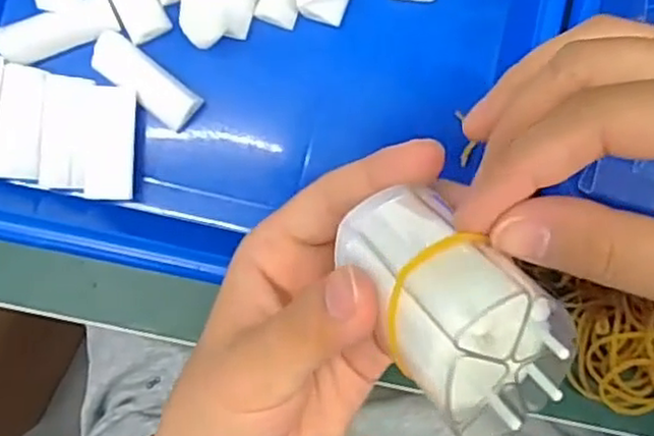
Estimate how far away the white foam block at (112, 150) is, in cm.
28.4
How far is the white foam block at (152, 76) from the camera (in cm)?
29.1
